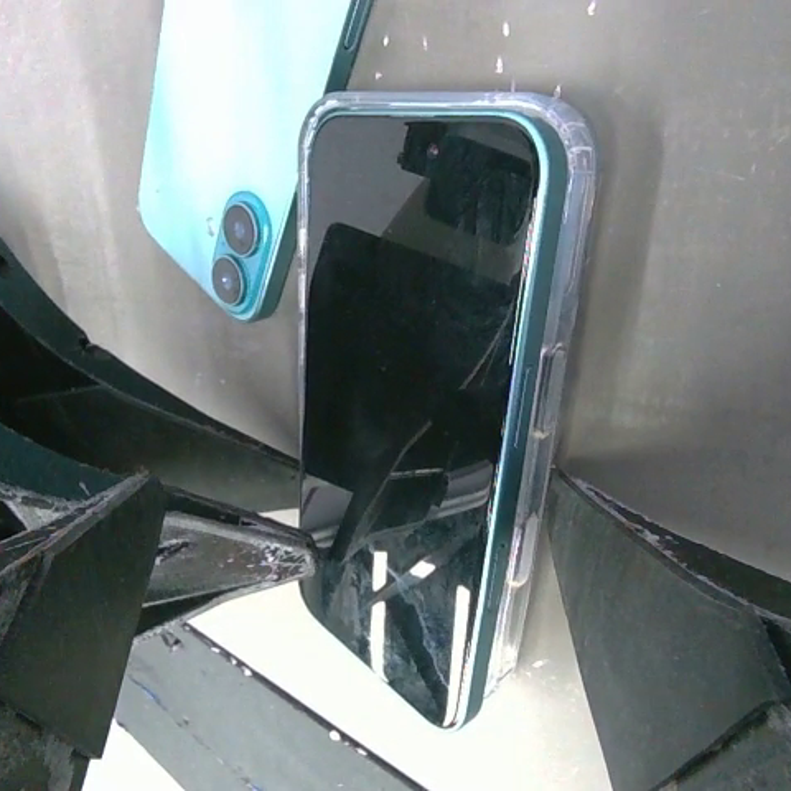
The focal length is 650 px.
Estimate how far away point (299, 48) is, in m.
0.160
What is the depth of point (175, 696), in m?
0.335
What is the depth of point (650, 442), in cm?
13.3
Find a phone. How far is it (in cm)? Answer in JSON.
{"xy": [445, 201], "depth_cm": 12.7}
